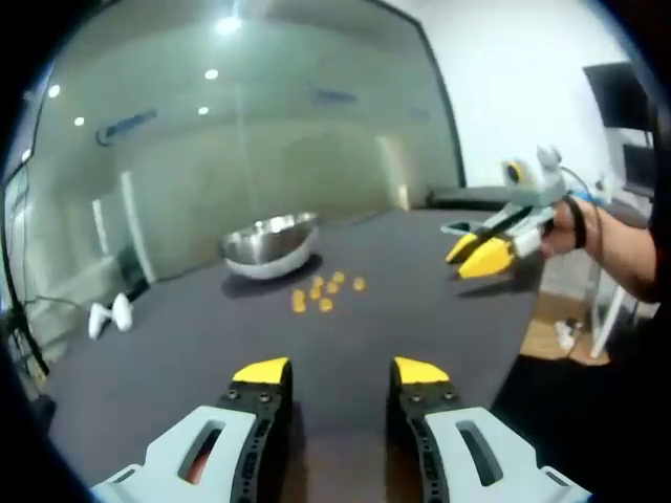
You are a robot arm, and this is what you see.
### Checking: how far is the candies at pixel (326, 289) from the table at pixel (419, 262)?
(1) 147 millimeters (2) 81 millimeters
1

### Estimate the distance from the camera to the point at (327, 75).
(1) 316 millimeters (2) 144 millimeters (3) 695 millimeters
3

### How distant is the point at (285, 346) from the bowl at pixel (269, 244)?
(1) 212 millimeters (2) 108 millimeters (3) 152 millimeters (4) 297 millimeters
3

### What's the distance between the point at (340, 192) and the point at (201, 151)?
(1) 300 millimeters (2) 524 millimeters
2

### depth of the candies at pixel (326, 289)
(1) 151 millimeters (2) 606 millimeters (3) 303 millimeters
3

